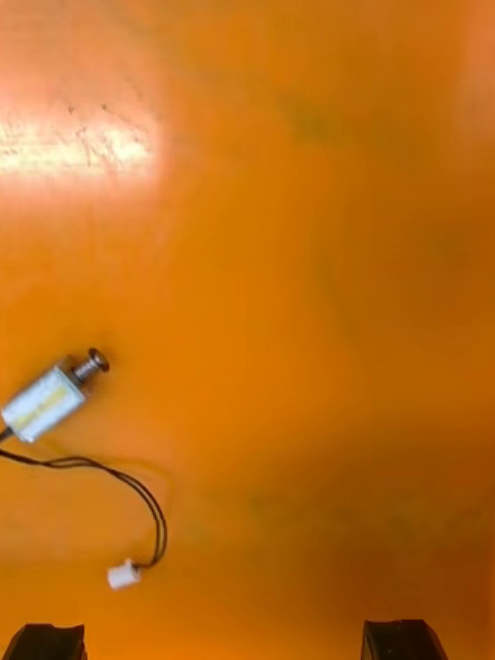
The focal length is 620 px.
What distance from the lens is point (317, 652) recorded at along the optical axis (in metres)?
0.185

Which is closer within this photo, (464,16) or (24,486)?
(464,16)

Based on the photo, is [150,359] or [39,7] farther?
[150,359]

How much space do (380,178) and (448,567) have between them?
4.45 inches

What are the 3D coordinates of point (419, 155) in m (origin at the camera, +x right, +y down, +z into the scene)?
(0.040, -0.041, 0.146)

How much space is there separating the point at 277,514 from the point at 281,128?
0.335 ft

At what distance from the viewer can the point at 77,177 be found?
14.5 centimetres

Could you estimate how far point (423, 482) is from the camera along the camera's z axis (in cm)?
17.0

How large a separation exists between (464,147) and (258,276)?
5.7cm

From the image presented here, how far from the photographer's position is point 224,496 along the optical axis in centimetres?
16.9

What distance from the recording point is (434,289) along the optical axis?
0.155 metres

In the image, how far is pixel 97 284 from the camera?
0.499 feet

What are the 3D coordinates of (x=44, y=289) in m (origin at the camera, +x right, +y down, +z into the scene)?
(-0.050, -0.010, 0.152)

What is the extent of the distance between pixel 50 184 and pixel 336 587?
5.37 inches

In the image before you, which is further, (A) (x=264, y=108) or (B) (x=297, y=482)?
(B) (x=297, y=482)

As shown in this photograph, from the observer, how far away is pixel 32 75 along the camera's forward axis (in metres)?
0.139

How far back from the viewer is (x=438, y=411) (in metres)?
0.164

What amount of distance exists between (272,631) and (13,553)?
0.264 ft

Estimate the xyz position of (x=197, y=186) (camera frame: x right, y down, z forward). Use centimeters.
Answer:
(-1.2, -3.4, 14.6)

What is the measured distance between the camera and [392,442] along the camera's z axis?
0.545 ft
